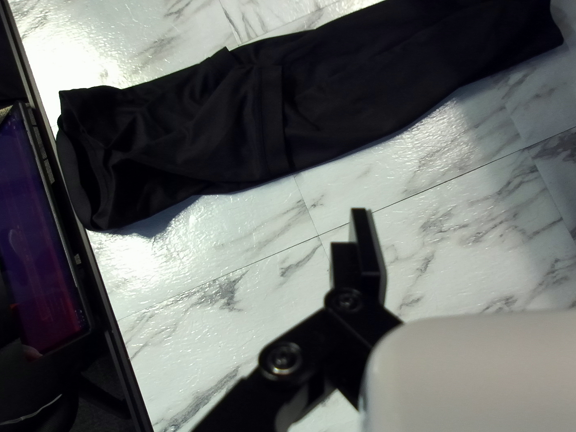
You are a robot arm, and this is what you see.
1. Depth reading at the screen located at (31,232), in centimetres? A rough figure will do.
66 centimetres
2. Which would the camera see as farther away: point (533,176) or point (23,78)?
point (23,78)
3. is the camera less than 96 centimetres away from the shirt located at (338,96)
True or false?
true
4. Checking: how far is the shirt located at (338,96) from the screen located at (31,232), in centimetres? A rough figure will do.
50 centimetres
5. How far back from the lens is point (531,153), in centimetres? A rough figure will do.
55 centimetres
6. Kindly provide the distance between point (292,313) and point (531,153). Measure in centimetres. A rough figure will do.
39 centimetres
7. Could you check if point (242,115) is closer to the camera than 130 centimetres? True or false?
true
